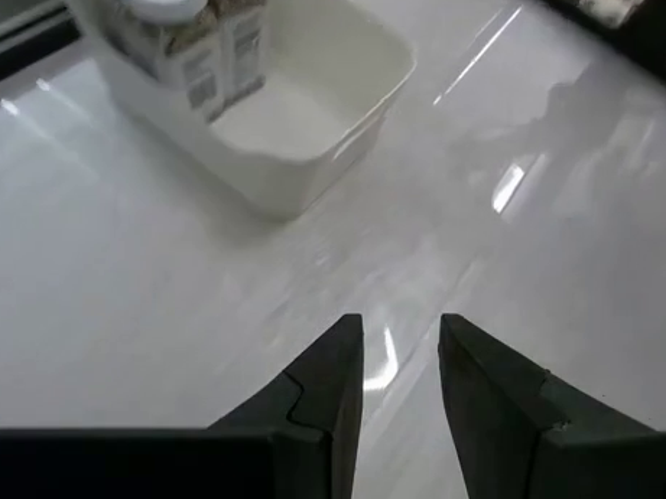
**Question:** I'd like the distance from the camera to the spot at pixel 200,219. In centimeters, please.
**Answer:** The camera is 31.2 centimeters from the spot at pixel 200,219.

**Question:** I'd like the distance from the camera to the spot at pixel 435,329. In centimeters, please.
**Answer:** The camera is 30.5 centimeters from the spot at pixel 435,329.

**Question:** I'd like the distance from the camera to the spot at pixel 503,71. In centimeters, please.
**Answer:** The camera is 43.4 centimeters from the spot at pixel 503,71.

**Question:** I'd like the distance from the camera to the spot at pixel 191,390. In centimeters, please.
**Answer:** The camera is 26.4 centimeters from the spot at pixel 191,390.

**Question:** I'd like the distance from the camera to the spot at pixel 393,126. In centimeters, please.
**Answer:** The camera is 37.9 centimeters from the spot at pixel 393,126.

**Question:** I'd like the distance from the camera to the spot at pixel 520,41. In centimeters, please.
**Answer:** The camera is 46.0 centimeters from the spot at pixel 520,41.

